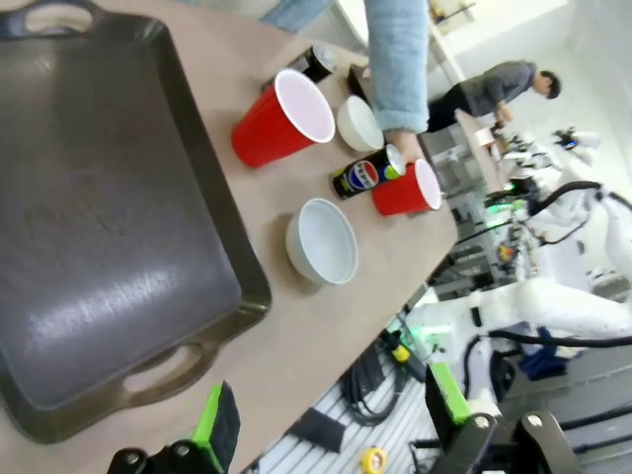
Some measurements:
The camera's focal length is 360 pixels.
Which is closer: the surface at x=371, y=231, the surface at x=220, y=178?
surface at x=220, y=178
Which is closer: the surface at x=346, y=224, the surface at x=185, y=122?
surface at x=185, y=122
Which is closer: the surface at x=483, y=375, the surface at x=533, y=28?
surface at x=483, y=375
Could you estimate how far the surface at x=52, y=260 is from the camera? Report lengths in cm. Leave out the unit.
23.3
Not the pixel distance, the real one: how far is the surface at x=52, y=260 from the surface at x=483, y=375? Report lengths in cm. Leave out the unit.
149.9
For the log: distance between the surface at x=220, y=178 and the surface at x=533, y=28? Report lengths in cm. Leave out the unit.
424.4
